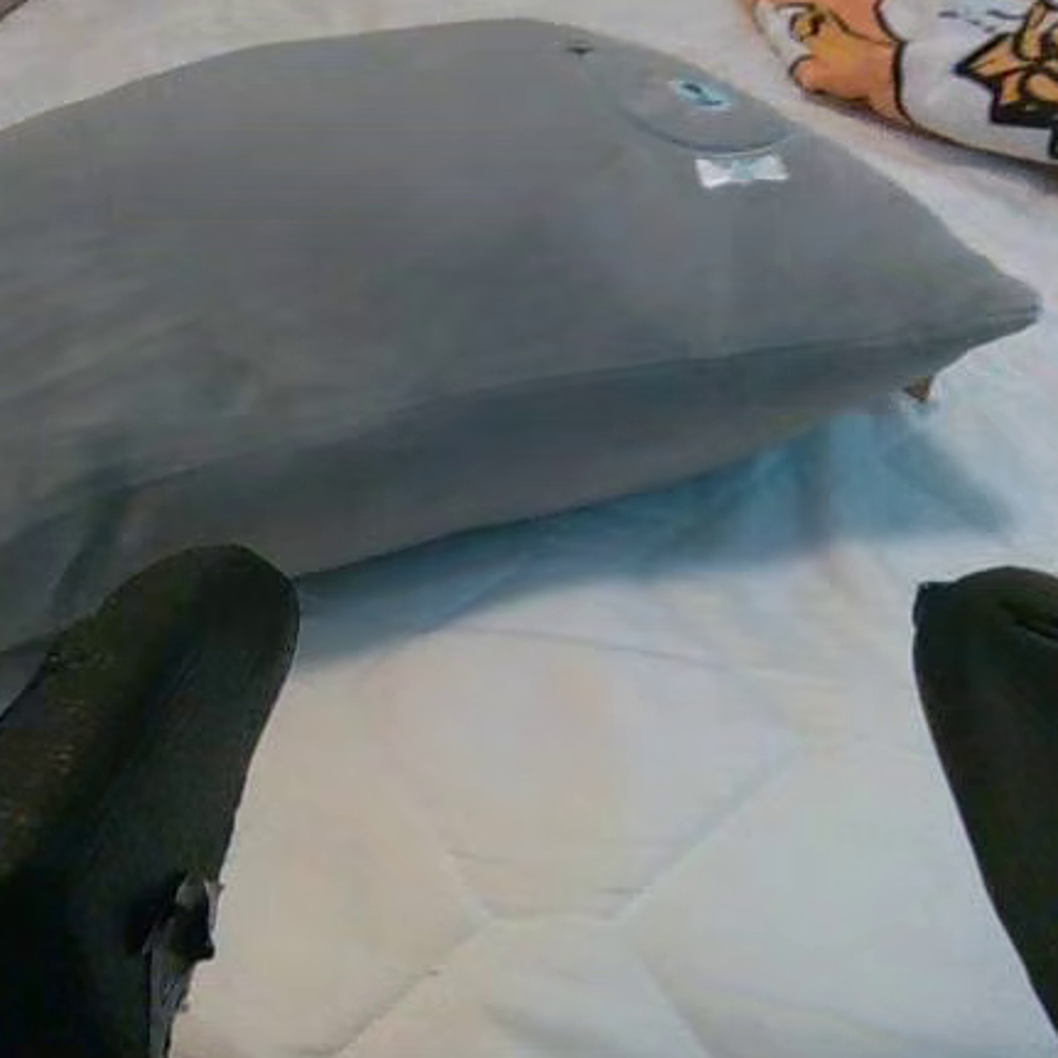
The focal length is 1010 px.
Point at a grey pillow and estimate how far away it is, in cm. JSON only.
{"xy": [337, 300], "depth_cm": 27.9}
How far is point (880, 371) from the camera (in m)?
0.309
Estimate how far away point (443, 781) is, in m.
0.319
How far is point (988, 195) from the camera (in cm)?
53.8
